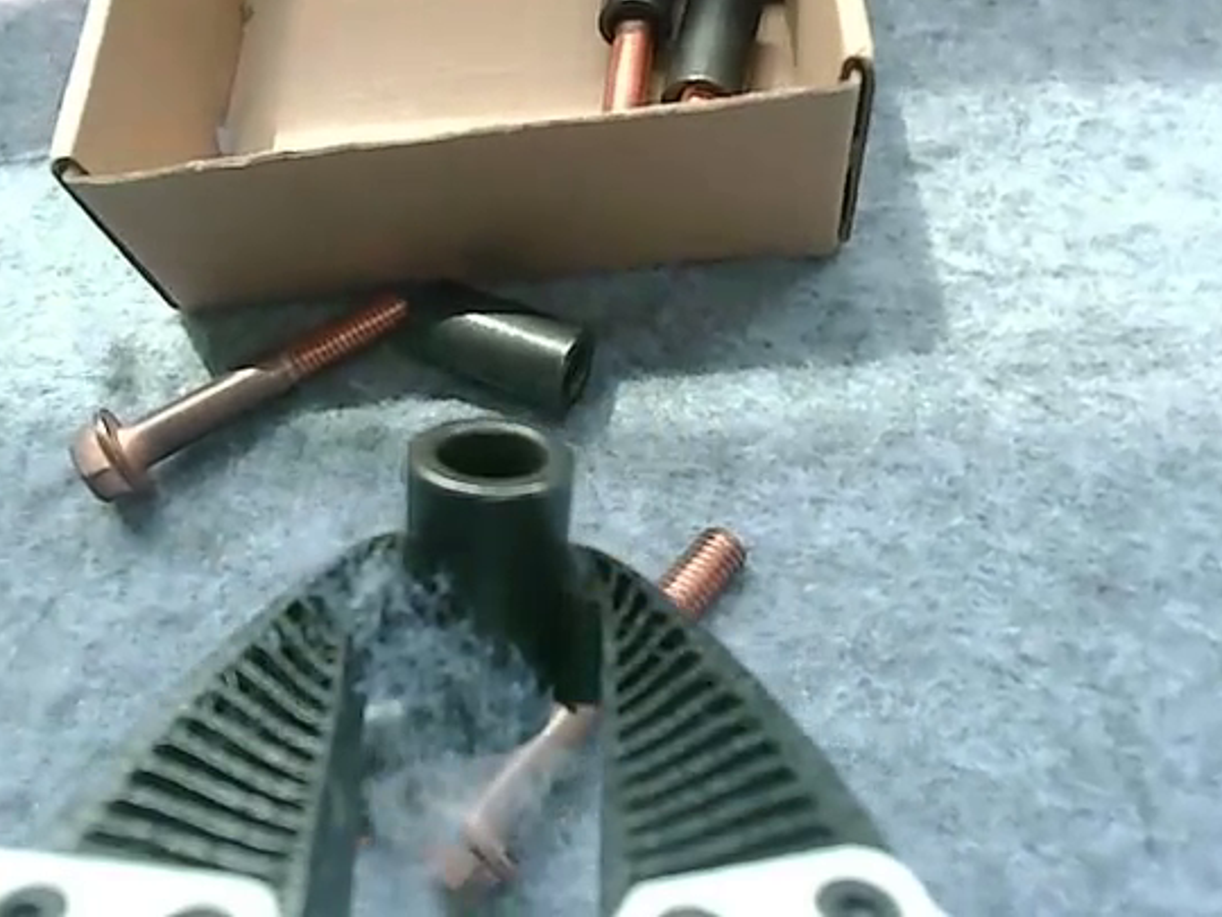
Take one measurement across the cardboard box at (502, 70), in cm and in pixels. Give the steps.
Real size ≈ 15.1 cm
Endpoints: (73, 70), (870, 70)
Size in the image = 870 - 73 = 797 px
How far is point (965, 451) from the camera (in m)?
0.190
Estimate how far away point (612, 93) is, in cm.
23.1
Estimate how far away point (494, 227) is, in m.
0.206
